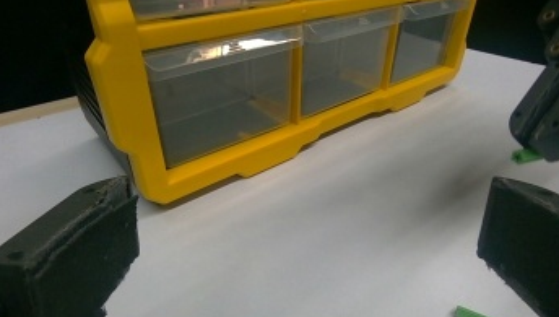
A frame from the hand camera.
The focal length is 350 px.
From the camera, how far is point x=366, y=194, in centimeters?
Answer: 26.4
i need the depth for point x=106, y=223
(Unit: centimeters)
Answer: 7.4
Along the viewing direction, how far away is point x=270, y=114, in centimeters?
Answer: 28.2
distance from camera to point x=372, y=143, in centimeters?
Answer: 32.3
